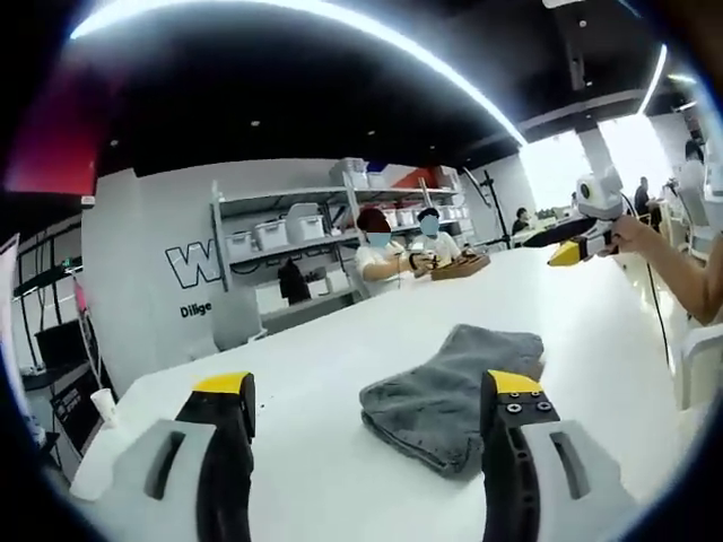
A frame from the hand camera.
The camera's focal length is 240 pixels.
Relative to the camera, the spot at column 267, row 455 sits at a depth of 15 centimeters.
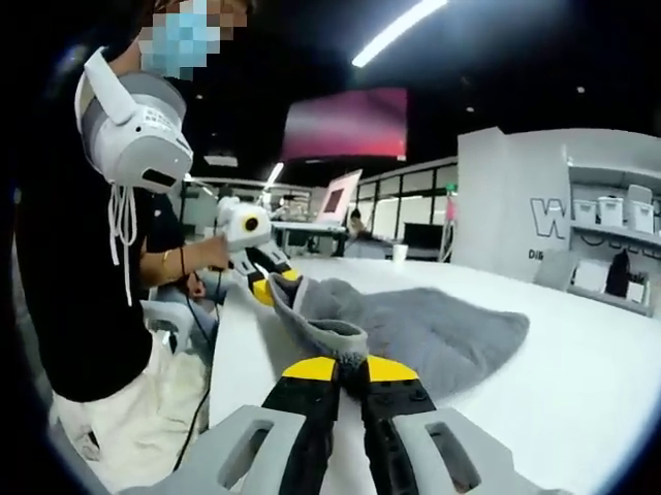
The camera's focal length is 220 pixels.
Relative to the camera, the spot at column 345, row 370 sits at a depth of 10 centimeters.
